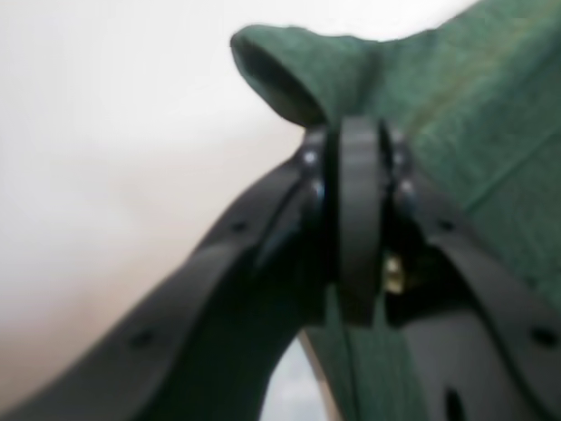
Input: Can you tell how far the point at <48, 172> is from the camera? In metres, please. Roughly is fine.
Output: It's 0.25 m away.
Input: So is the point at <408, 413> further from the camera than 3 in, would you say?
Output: Yes
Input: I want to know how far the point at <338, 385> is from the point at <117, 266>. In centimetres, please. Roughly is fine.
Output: About 11 cm apart.
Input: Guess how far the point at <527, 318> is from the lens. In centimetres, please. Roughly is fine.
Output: Close to 6 cm.
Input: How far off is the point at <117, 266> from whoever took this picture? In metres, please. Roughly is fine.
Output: The point at <117, 266> sits about 0.24 m away.
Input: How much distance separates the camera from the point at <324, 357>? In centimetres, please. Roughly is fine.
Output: I'd estimate 21 cm.
